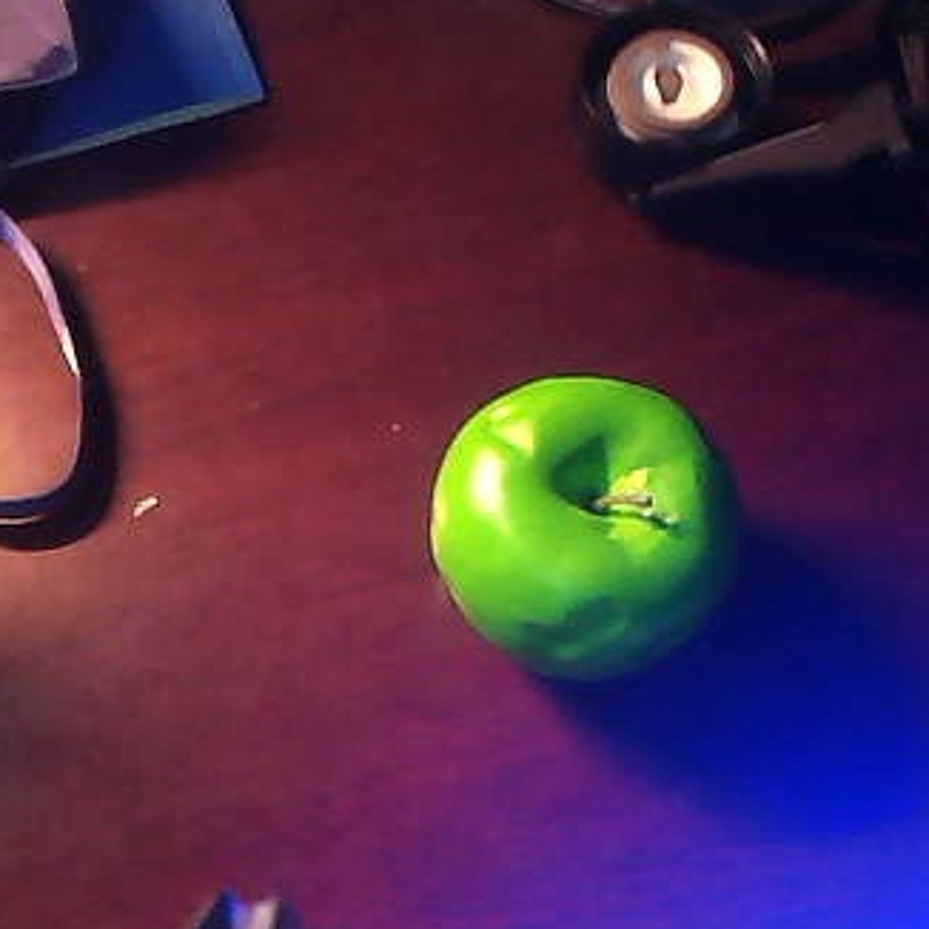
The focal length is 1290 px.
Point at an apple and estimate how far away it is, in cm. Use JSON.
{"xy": [582, 491], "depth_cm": 31.7}
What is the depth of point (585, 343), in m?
0.426
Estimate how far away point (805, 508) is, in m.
0.397
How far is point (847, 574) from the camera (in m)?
0.386
